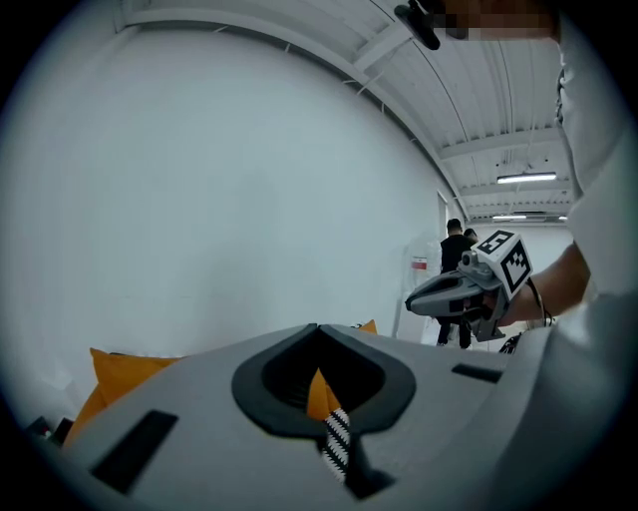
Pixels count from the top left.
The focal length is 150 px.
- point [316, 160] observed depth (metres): 0.88
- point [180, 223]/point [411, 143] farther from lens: point [411, 143]
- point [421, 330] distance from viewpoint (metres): 1.10
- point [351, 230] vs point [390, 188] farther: point [390, 188]
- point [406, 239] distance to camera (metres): 1.48
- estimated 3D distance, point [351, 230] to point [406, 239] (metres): 0.85
